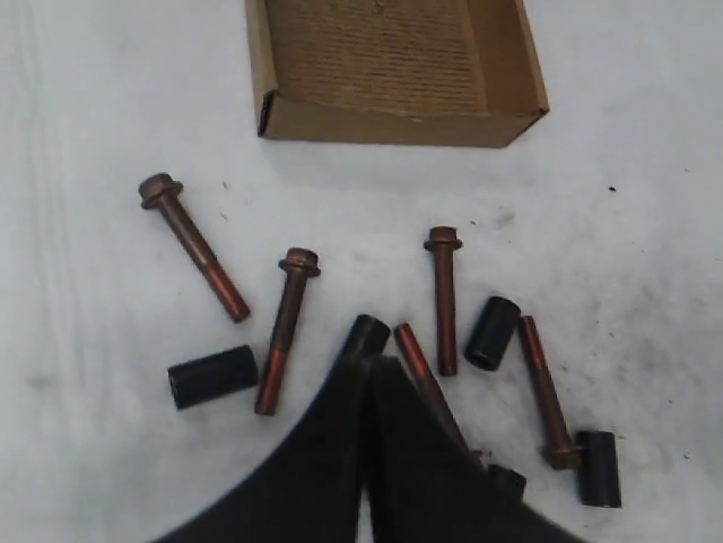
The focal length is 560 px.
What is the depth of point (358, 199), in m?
0.290
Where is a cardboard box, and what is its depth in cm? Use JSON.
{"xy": [427, 72], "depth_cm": 32.9}
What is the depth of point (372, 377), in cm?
10.3
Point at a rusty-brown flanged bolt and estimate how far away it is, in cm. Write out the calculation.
Pixel: (299, 265)
Edges: (275, 412), (303, 248)
Apparent size = √((303 - 275)² + (412 - 248)²) = 166 px
Real size ≈ 7.3 cm
Distance from the camera = focal length · real size / apparent size = 560 · 7.3 / 166 = 24.6 cm
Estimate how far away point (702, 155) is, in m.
0.374
